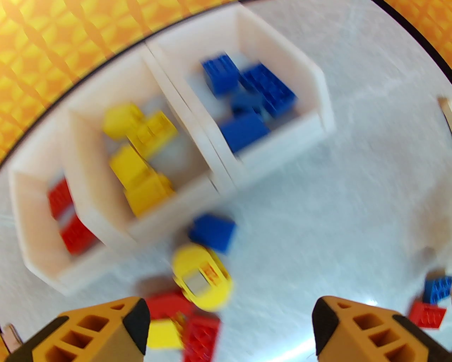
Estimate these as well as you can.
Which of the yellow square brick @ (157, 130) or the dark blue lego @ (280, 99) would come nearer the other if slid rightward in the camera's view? the yellow square brick
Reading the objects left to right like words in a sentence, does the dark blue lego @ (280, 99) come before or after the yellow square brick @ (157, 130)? after
